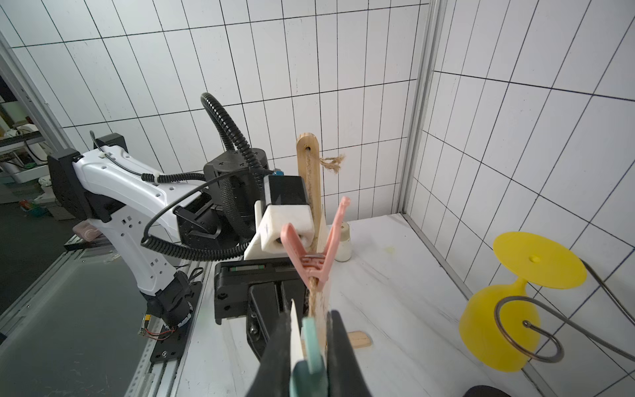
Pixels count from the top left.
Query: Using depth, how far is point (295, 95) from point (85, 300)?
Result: around 33.3 inches
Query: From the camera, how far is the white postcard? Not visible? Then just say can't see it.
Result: can't see it
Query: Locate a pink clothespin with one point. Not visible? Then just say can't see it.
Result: (315, 258)
